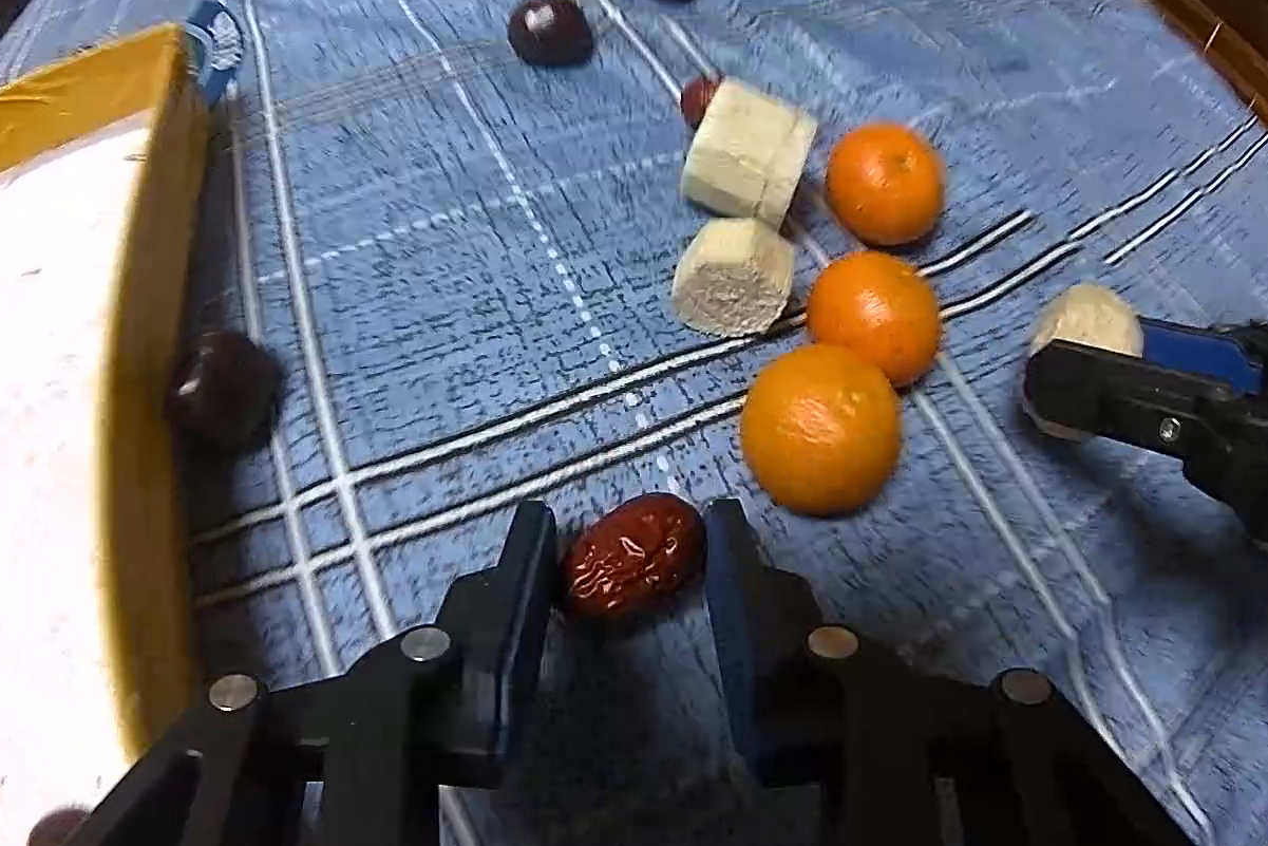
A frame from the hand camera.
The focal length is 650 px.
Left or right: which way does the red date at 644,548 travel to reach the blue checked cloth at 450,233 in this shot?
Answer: Left.
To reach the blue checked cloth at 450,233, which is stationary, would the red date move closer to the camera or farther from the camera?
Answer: Farther.
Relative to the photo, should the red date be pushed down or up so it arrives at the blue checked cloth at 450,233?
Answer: Up.
